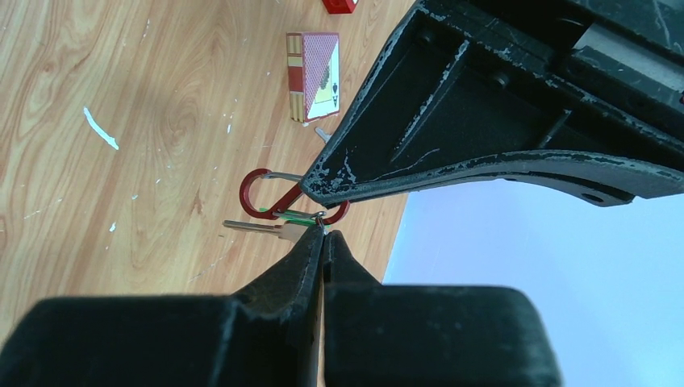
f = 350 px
How far off is the spot at pixel (215, 139) from whoever took this picture?
A. 50cm
B. 31cm

B

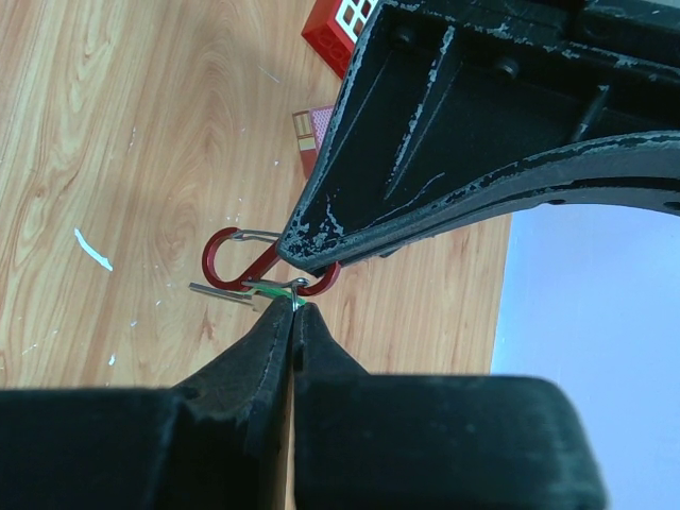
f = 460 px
How far off is the spot at pixel (63, 346) from whoever took this picture?
A. 12cm
B. 55cm
C. 26cm
D. 6cm

C

